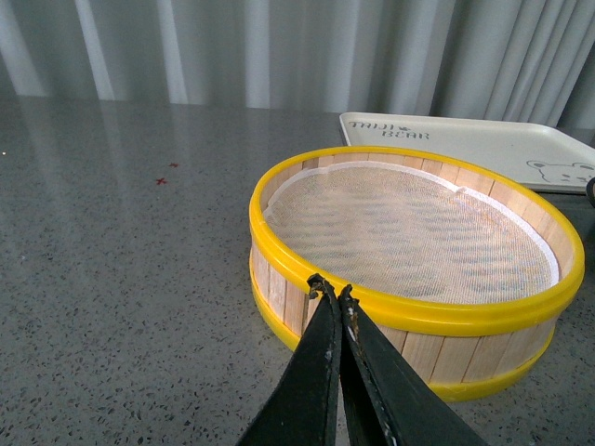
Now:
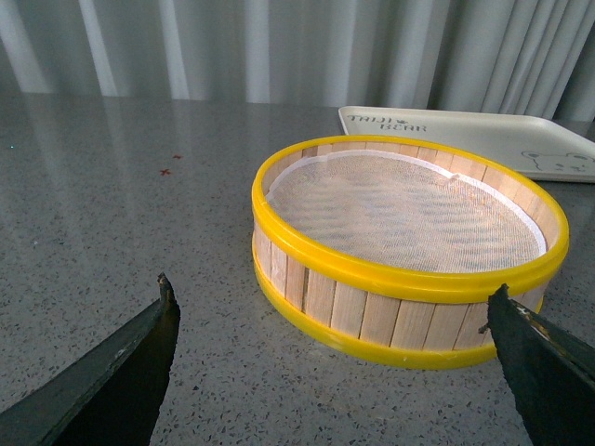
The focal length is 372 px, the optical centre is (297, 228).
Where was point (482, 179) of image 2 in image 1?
[490, 194]
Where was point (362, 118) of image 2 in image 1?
[363, 125]
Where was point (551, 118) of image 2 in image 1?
[556, 126]
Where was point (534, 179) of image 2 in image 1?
[540, 192]
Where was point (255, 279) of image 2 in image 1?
[252, 299]
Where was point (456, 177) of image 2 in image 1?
[462, 190]
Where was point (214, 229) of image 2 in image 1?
[210, 244]
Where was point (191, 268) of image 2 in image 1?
[185, 286]
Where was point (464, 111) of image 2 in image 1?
[467, 117]
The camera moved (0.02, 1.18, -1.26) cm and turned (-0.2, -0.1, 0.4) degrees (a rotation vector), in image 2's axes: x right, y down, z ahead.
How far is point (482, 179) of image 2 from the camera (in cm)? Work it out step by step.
Match in image 1: (490, 194)
Lens distortion: small
Without the rotation = (490, 194) rotated by (0.2, 0.1, -0.4) degrees = (491, 191)
Shift in y = 191 - 179 = 12 px
Pixels from centre = 191 - 228 = -37 px
Depth = (focal length * move down - pixels from centre * move ahead) / shift = (372 * 1.18 - (-37) * (-1.26)) / 12 = (438.96 - 46.62) / 12 = 392.34 / 12 = 32.7 cm
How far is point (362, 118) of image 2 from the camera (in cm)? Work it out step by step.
Match in image 1: (363, 125)
Lens distortion: small
Without the rotation = (363, 125) rotated by (0.2, 0.1, -0.4) degrees = (363, 123)
Shift in y = 123 - 118 = 5 px, too small to triangulate
Depth ~ 66.3 cm
